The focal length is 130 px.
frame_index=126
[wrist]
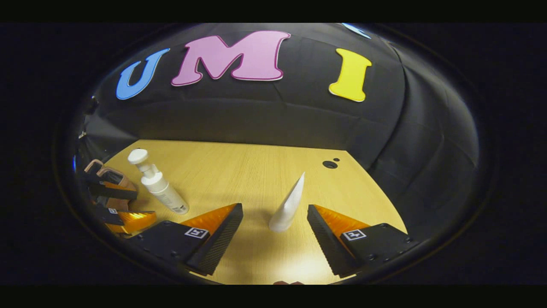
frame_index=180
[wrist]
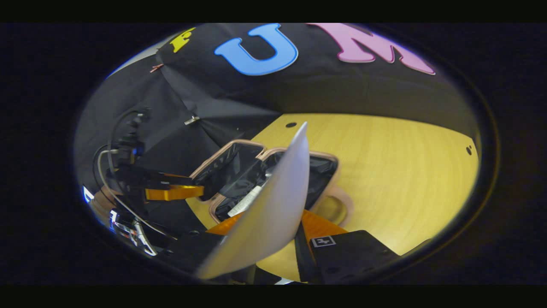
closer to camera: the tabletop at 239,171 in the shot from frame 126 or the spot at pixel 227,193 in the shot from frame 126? Looking at the tabletop at 239,171 in the shot from frame 126 and the spot at pixel 227,193 in the shot from frame 126, the camera sits closer to the spot at pixel 227,193 in the shot from frame 126.
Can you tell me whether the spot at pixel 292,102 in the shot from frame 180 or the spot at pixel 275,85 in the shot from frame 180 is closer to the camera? Comparing the spot at pixel 292,102 in the shot from frame 180 and the spot at pixel 275,85 in the shot from frame 180, the smaller distance from the camera belongs to the spot at pixel 275,85 in the shot from frame 180.
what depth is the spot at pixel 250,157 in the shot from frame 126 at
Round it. Seen from the camera, the spot at pixel 250,157 in the shot from frame 126 lies at a depth of 43 cm.
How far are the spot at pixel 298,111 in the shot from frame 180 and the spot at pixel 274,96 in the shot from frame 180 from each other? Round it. A straight line from the spot at pixel 298,111 in the shot from frame 180 to the spot at pixel 274,96 in the shot from frame 180 would be 14 cm long.
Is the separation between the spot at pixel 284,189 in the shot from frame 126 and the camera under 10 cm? No.
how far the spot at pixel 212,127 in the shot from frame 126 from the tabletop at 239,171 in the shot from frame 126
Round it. As the crow flies, the spot at pixel 212,127 in the shot from frame 126 to the tabletop at 239,171 in the shot from frame 126 is 27 cm.
